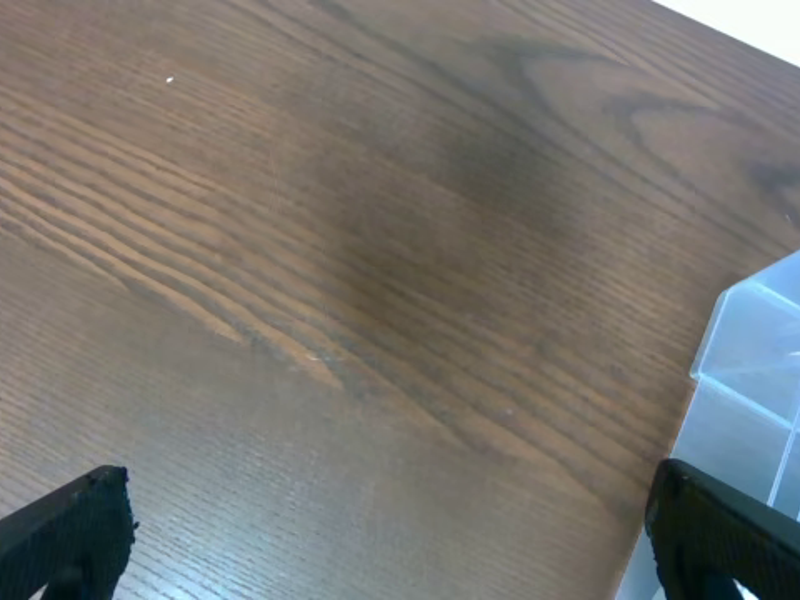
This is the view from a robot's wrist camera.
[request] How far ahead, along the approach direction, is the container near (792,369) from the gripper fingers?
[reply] 210 millimetres
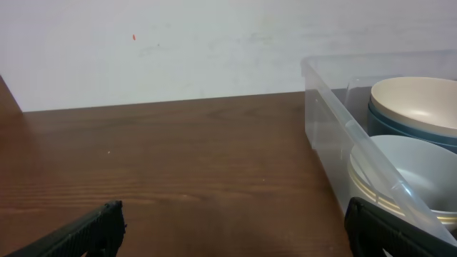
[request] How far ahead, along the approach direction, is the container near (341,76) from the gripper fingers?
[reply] 331 millimetres
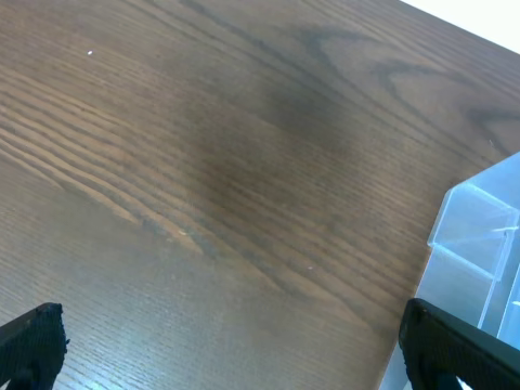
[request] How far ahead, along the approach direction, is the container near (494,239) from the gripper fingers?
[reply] 210 millimetres
